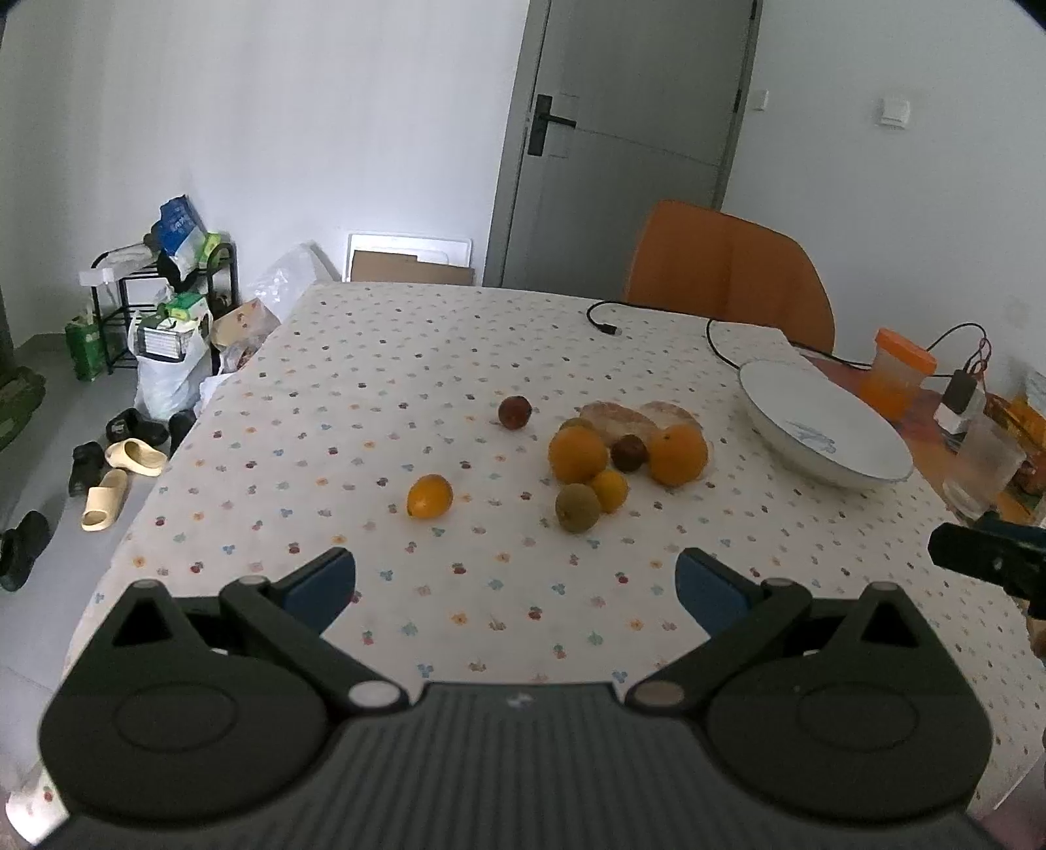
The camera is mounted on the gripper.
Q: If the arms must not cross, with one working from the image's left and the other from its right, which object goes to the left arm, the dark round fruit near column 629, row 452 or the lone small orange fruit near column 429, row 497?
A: the lone small orange fruit
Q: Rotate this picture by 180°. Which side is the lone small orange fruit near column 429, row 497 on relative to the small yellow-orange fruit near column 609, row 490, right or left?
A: right
